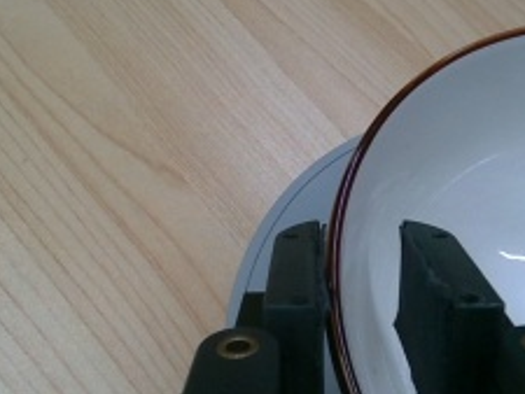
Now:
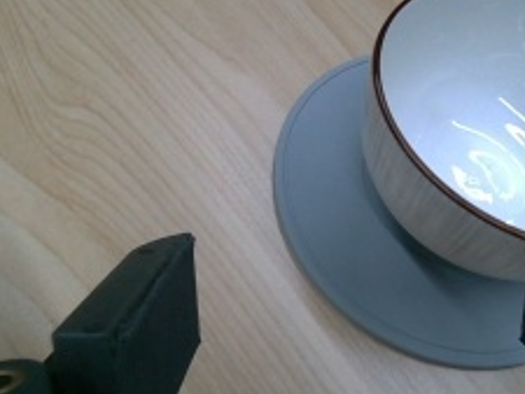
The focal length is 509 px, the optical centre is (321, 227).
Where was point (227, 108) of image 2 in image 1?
[158, 251]
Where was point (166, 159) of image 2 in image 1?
[64, 353]
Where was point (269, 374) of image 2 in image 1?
out of view
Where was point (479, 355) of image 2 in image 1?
out of view
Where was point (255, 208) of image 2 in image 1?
out of view
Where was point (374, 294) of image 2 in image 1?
out of view
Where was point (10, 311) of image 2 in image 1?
out of view
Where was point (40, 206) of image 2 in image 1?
out of view
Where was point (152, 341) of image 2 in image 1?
on the gripper
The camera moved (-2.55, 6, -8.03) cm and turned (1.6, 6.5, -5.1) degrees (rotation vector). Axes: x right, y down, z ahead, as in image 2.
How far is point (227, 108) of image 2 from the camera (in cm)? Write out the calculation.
In image 1: (158, 251)
Lens distortion: small
Without the rotation = (158, 251) rotated by (-1.6, -6.5, 5.1) degrees = (89, 249)
Disparity in y = 249 - 108 = 141 px
Pixels from centre = 249 - 227 = 22 px
Depth = (focal length * move down - pixels from centre * move ahead) / disparity = (509 * 6 - 22 * (-8.03)) / 141 = (3054 - (-176.66)) / 141 = 3230.66 / 141 = 22.9 cm
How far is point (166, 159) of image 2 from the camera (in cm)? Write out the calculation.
In image 1: (64, 353)
Lens distortion: small
Without the rotation = (64, 353) rotated by (-1.6, -6.5, 5.1) degrees = (-27, 350)
Disparity in x = -27 - 166 = -193 px
Pixels from centre = -27 - 321 = -348 px
Depth = (focal length * move right - pixels from centre * move ahead) / disparity = (509 * (-2.55) - (-348) * (-8.03)) / (-193) = (-1297.95 - 2794.44) / (-193) = -4092.39 / (-193) = 21.2 cm
